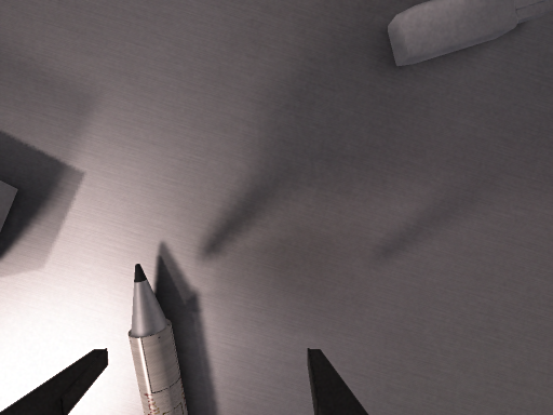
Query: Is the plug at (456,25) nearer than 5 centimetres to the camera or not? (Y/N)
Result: N
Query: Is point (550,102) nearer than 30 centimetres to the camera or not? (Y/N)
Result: Y
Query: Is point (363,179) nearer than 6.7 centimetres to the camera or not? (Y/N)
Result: N
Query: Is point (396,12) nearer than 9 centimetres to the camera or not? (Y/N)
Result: N
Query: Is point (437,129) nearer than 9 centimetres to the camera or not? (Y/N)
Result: N
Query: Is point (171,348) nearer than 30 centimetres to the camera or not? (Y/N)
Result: Y
